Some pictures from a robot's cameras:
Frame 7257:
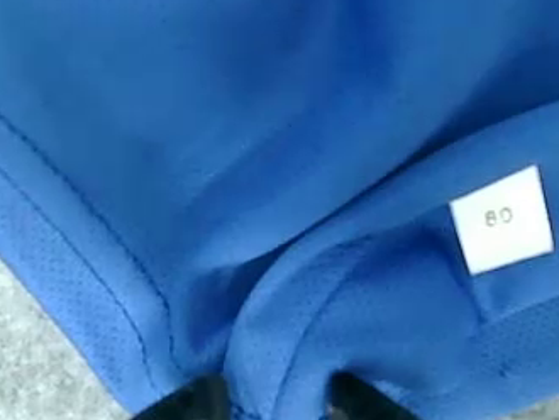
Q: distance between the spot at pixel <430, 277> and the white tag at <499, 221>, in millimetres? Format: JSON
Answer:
{"result_mm": 15}
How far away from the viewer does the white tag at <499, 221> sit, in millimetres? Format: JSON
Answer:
{"result_mm": 128}
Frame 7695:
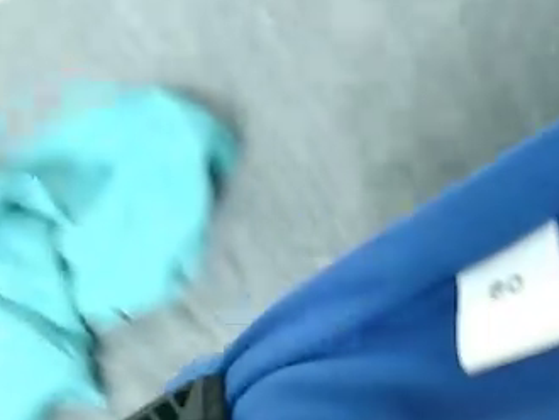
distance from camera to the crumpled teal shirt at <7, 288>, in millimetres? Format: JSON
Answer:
{"result_mm": 333}
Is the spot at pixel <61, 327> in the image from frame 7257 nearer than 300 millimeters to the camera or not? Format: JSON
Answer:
{"result": true}
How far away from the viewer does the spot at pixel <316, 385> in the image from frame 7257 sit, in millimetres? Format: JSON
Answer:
{"result_mm": 129}
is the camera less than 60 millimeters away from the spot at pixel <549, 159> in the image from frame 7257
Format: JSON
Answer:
{"result": false}
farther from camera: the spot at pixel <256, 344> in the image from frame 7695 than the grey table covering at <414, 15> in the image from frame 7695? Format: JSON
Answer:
{"result": false}
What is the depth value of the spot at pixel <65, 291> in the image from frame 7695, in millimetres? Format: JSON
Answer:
{"result_mm": 342}
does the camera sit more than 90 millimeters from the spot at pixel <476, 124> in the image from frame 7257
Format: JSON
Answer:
{"result": true}
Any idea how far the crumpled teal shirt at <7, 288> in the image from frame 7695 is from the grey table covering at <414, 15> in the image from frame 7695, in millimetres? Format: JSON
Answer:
{"result_mm": 221}
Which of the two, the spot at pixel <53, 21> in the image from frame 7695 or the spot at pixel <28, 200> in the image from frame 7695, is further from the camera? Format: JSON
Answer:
{"result": "spot at pixel <53, 21> in the image from frame 7695"}
